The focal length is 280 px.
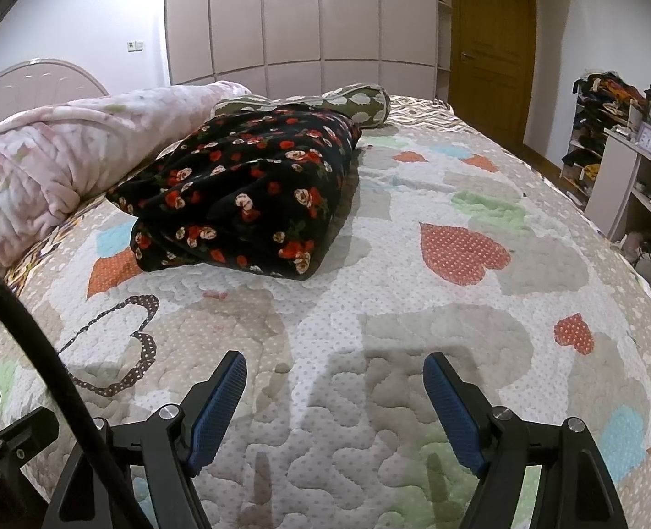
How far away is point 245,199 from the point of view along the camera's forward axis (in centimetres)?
19.7

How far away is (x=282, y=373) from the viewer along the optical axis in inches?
6.45

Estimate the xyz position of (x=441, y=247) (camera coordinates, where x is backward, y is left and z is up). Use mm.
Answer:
(-254, -111, 17)

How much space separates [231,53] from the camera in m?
1.632

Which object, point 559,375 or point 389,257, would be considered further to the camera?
point 389,257

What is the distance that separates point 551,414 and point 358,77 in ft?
7.448

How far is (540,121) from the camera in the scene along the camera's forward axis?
6.485ft

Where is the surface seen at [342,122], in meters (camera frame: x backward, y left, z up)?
(-0.360, -0.023, 0.200)

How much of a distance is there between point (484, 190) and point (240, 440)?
0.410 m

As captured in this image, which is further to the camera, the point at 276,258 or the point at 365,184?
the point at 365,184

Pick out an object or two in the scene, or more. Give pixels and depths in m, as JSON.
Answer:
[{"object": "black floral garment", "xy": [248, 193], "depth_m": 0.199}, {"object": "quilted bedspread", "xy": [431, 220], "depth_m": 0.290}]

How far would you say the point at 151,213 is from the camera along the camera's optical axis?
0.224 metres

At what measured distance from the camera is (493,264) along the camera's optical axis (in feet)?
0.757

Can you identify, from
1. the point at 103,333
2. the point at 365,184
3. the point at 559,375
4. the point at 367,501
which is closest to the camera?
the point at 367,501

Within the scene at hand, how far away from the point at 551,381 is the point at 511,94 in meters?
3.082

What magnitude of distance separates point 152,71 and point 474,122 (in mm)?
2909

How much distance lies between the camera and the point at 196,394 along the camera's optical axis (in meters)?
0.078

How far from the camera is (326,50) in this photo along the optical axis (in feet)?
5.418
